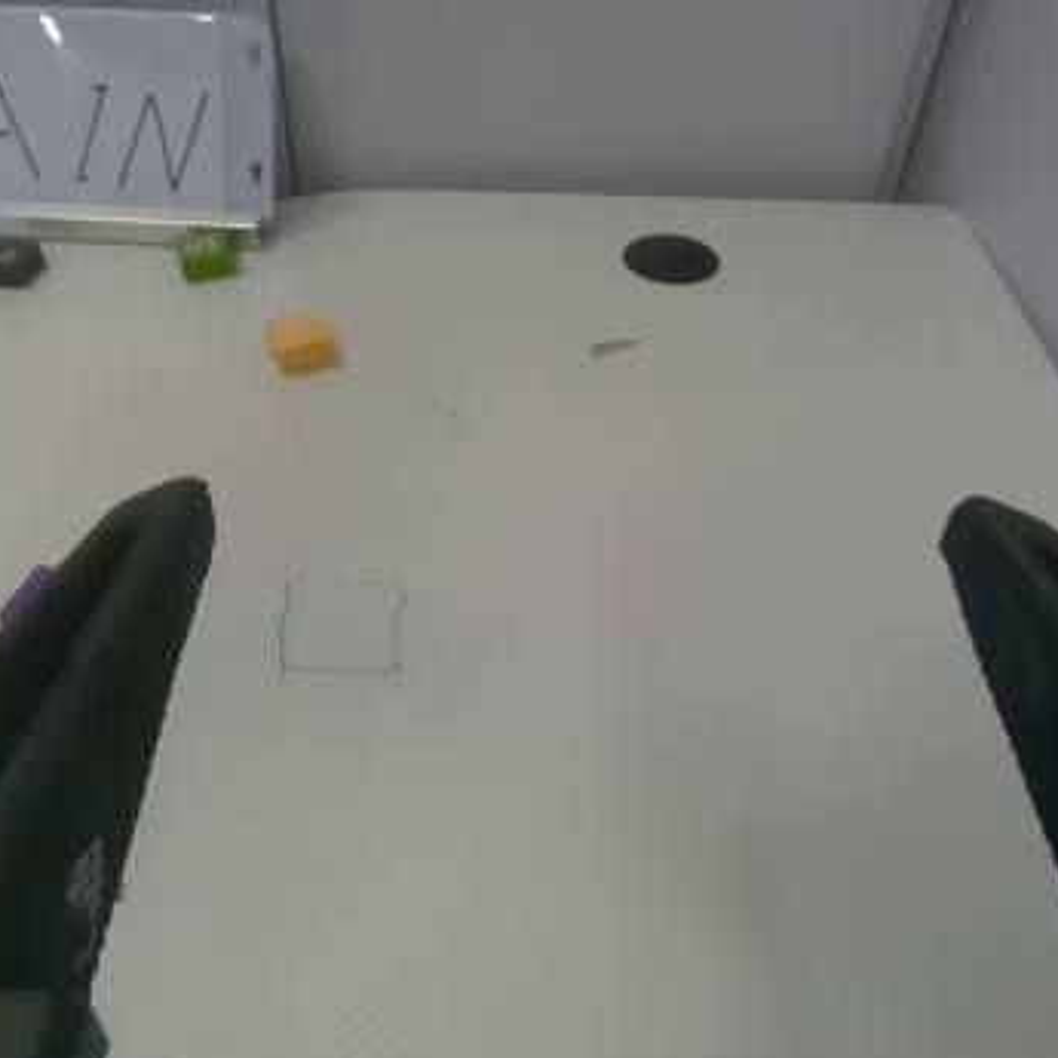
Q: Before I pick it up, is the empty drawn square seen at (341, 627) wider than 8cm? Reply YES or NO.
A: NO
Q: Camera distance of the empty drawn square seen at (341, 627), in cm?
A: About 40.3cm from the camera.
